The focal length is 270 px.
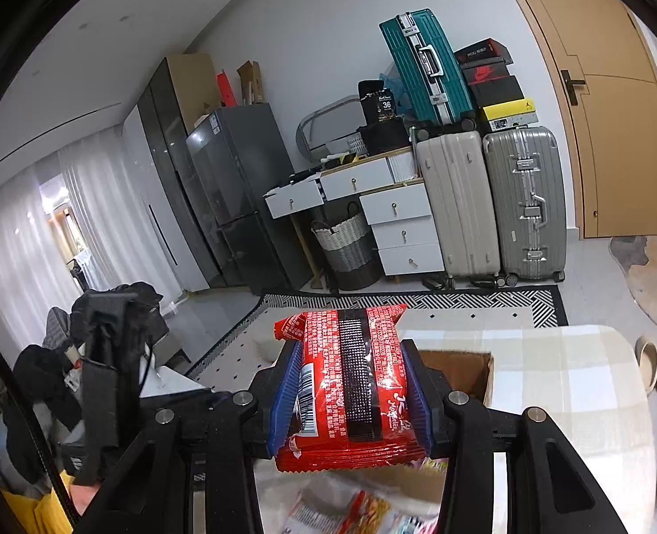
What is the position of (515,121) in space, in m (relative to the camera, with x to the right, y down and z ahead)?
(0.859, -0.709, 0.914)

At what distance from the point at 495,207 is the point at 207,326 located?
2.283 m

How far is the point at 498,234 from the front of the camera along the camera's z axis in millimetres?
1121

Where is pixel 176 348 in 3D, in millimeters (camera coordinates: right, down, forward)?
(-1056, 540, 1598)

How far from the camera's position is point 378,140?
4.161 ft

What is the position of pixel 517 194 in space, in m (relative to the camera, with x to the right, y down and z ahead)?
(0.825, -0.334, 0.961)

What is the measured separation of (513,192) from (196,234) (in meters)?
2.642

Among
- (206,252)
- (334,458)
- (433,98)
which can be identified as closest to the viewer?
(334,458)

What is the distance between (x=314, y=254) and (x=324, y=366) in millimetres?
1880

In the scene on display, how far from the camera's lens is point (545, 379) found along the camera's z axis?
0.889 ft

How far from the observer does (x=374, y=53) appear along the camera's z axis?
1.363 meters

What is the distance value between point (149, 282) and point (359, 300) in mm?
2843

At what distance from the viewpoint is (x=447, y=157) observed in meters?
1.068

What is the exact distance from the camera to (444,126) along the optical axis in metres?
1.068

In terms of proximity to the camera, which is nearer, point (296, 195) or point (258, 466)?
point (258, 466)

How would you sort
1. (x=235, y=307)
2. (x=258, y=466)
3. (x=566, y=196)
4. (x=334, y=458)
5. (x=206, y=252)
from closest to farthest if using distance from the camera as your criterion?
(x=334, y=458) < (x=258, y=466) < (x=566, y=196) < (x=235, y=307) < (x=206, y=252)

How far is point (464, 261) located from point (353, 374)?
1.374 metres

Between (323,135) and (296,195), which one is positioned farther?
(323,135)

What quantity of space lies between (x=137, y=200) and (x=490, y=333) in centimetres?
377.7

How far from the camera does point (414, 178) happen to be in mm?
1248

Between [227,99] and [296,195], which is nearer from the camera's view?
[296,195]

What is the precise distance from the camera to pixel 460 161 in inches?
41.12

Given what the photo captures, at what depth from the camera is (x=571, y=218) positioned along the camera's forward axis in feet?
3.998
